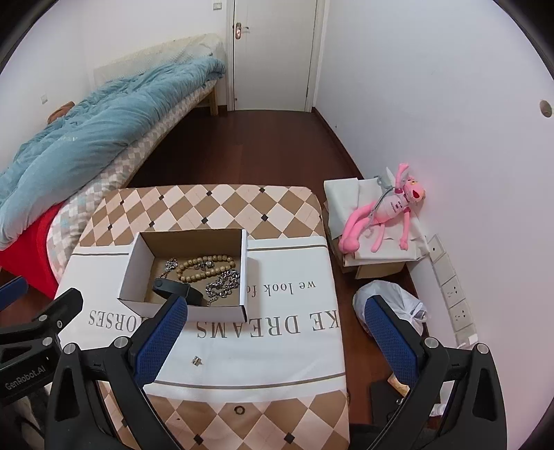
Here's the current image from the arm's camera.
Range to the surface at (118, 160) (meters)?
Answer: 0.553 m
Checking: how far is the surface at (355, 132) from my camera right now (meters)?
Answer: 1.199 m
Is the distance from the camera to the surface at (210, 291) greater than the distance to the surface at (384, 137)? Yes or no?
Answer: no
From where this photo was taken, how far away is the surface at (193, 396) (meters)?
Answer: 0.211 m
the camera and the surface at (158, 193) less than 0.2 m apart? Yes or no?
Answer: no
